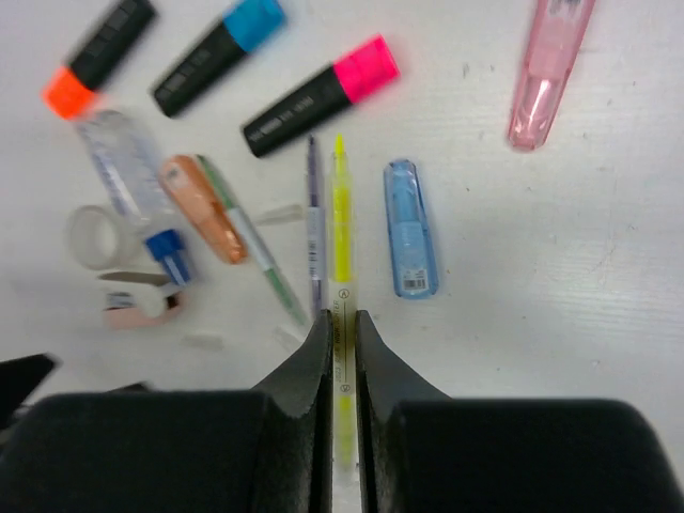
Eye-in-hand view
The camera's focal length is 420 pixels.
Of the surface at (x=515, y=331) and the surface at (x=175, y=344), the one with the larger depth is the surface at (x=175, y=344).
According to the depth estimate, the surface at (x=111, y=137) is 282 millimetres from the camera.
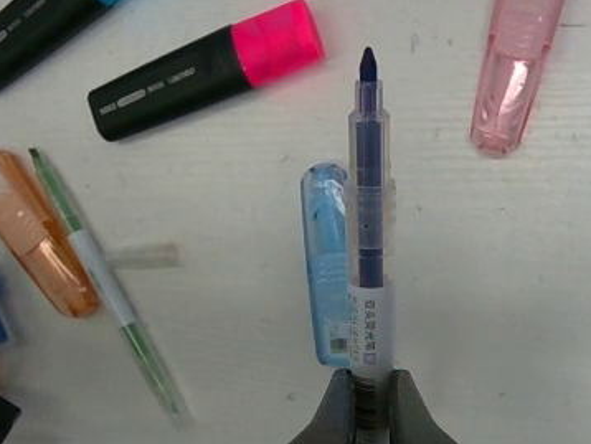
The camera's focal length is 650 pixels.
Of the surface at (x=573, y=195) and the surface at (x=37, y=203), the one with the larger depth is the surface at (x=37, y=203).
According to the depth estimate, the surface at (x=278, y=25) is 272 millimetres from the camera.
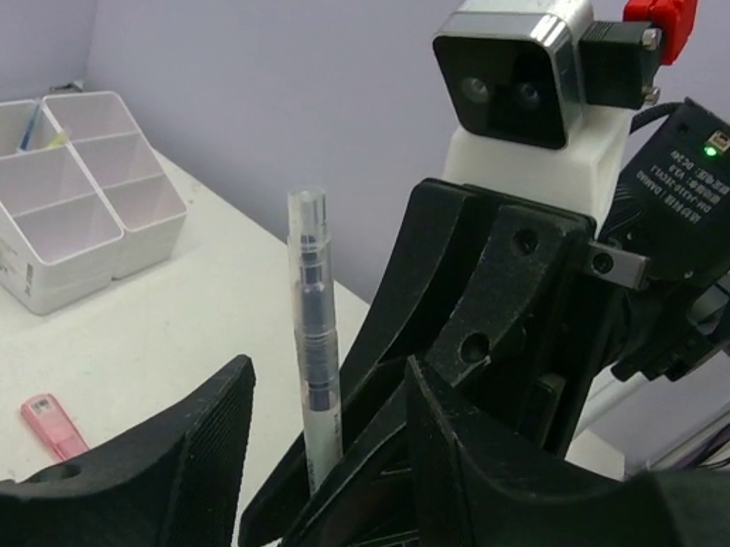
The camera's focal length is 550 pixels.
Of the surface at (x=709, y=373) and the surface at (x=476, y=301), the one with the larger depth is the surface at (x=709, y=373).
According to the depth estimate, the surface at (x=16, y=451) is 419 millimetres from the camera.
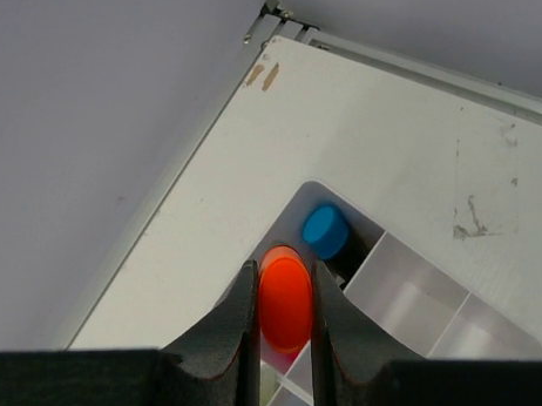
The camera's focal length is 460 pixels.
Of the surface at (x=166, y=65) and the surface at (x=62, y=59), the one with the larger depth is the surface at (x=166, y=65).
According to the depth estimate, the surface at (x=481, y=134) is 357 millimetres from the camera.
